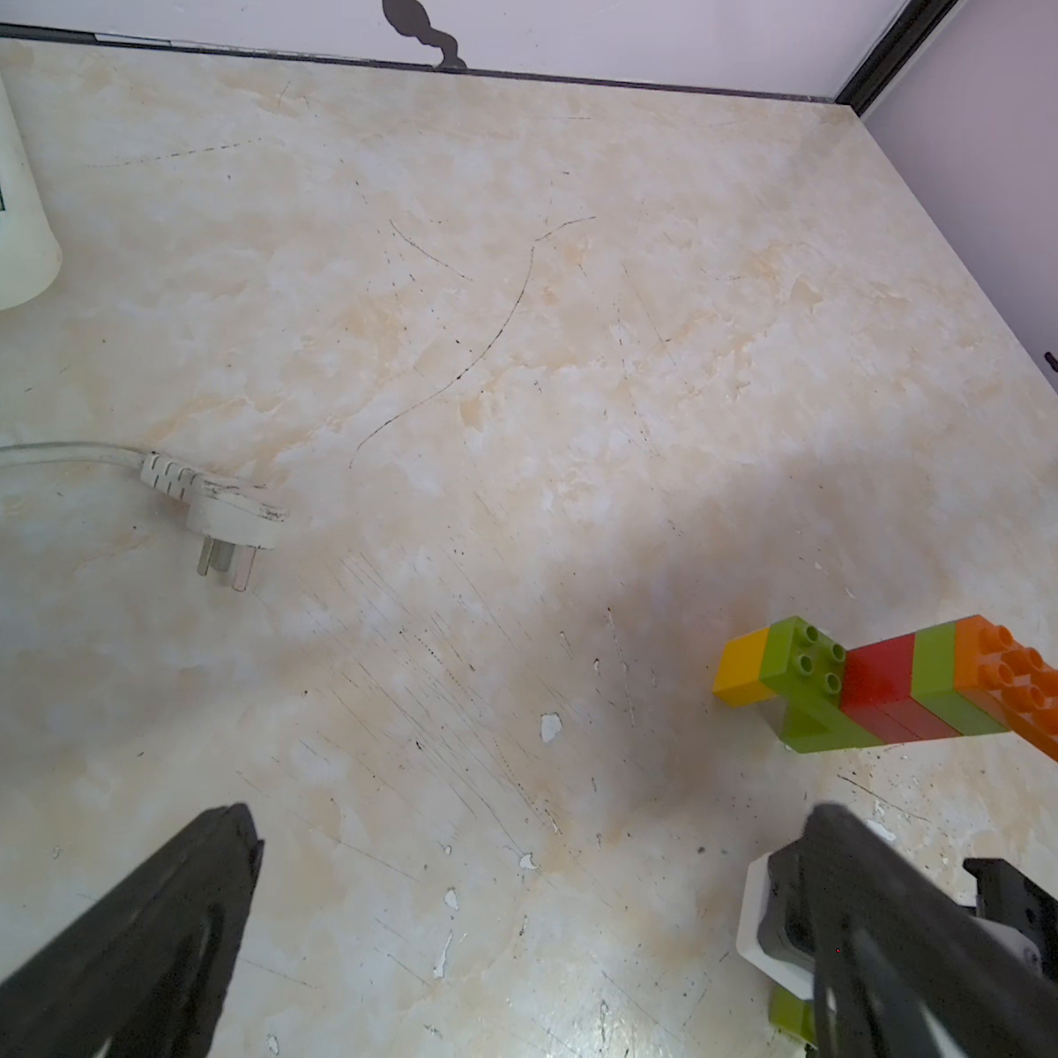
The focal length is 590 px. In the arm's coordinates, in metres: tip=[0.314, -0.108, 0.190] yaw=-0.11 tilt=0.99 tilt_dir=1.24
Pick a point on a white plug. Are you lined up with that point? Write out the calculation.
White plug: at (227, 512)
Where the gripper would land if lowered vertically: (377, 839)
Offset right in the image ≈ -0.078 m
Offset up in the image ≈ 0.110 m
Image right, in the arm's axes = (cos(yaw), sin(yaw)) = (cos(-0.11), sin(-0.11)) = (0.994, -0.110)
Image up, in the arm's axes = (-sin(yaw), cos(yaw)) = (0.110, 0.994)
Move = offset right × image right + offset up × image up = -0.078 × (0.994, -0.110) + 0.110 × (0.110, 0.994) = (-0.065, 0.118) m
Goal = tip + move = (0.314, -0.108) + (-0.065, 0.118) = (0.249, 0.010) m
Length of the move = √((-0.065)² + 0.118²) = 0.135 m
Lined up (within 0.02 m)? 0.135 ≥ 0.02, so no
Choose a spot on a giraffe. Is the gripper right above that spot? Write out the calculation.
Giraffe: at (911, 688)
Where the gripper would land if lowered vertically: (377, 839)
Offset right in the image ≈ 0.211 m
Offset up in the image ≈ 0.055 m
Image right, in the arm's axes = (cos(yaw), sin(yaw)) = (cos(-0.11), sin(-0.11)) = (0.994, -0.110)
Image up, in the arm's axes = (-sin(yaw), cos(yaw)) = (0.110, 0.994)
Move = offset right × image right + offset up × image up = 0.211 × (0.994, -0.110) + 0.055 × (0.110, 0.994) = (0.216, 0.031) m
Goal = tip + move = (0.314, -0.108) + (0.216, 0.031) = (0.530, -0.077) m
Length of the move = √(0.216² + 0.031²) = 0.218 m
Lined up (within 0.02 m)? 0.218 ≥ 0.02, so no
